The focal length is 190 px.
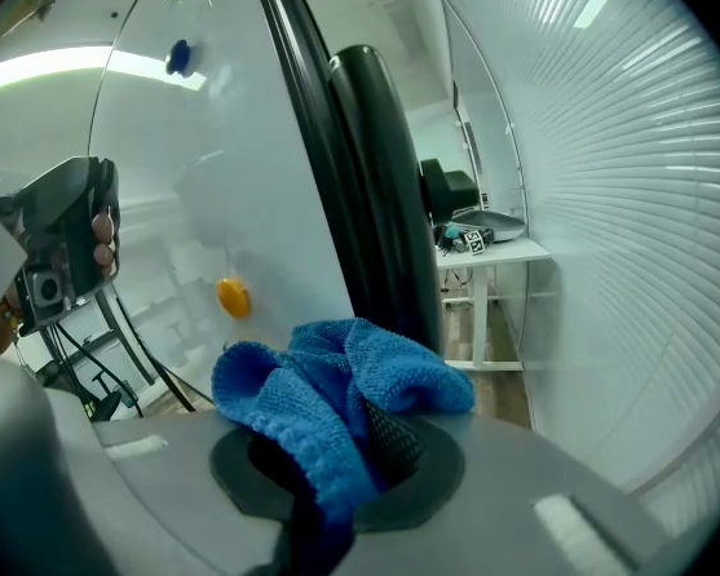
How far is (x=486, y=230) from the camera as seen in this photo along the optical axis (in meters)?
0.856

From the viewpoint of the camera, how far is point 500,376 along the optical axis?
3.312 feet

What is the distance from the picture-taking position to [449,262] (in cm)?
88.1

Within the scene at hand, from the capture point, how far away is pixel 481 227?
34.58 inches

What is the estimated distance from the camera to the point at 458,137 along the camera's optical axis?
1.911m

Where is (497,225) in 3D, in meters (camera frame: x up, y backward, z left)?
(0.325, -0.891, -0.712)

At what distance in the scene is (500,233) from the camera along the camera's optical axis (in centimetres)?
84.2

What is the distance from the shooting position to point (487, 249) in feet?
2.763

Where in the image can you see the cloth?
[312, 398]

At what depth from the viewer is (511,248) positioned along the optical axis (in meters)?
0.771

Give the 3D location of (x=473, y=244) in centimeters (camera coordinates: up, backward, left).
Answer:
(20.2, -84.2, -53.0)
